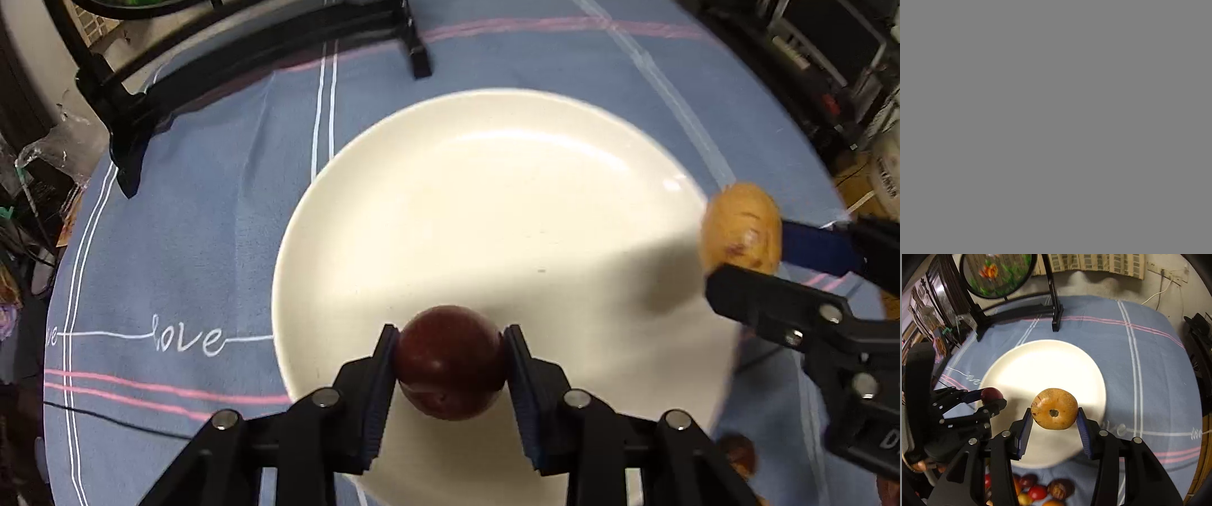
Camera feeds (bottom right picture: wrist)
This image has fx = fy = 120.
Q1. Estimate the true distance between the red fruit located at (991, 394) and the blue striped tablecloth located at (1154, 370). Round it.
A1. about 32cm

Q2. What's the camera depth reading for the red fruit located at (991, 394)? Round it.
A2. about 16cm

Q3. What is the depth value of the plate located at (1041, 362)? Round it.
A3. about 26cm

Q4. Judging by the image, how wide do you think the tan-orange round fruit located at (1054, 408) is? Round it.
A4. about 4cm

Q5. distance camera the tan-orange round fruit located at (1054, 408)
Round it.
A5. about 10cm

